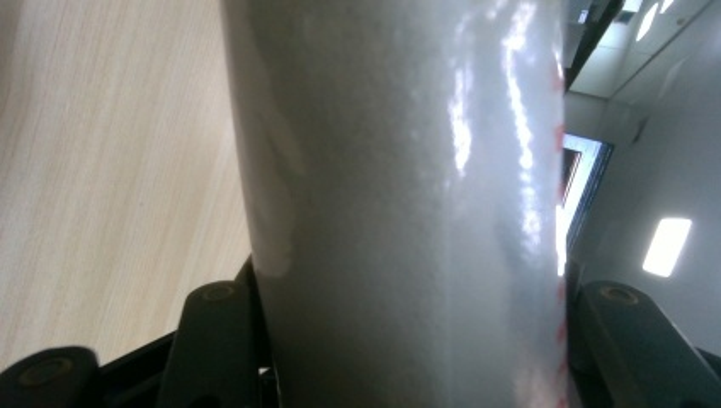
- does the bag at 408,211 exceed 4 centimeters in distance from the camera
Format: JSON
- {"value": true}
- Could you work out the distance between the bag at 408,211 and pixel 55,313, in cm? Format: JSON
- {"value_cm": 21.0}
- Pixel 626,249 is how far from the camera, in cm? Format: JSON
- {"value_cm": 278.2}
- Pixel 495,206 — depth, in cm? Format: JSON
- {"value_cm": 5.7}
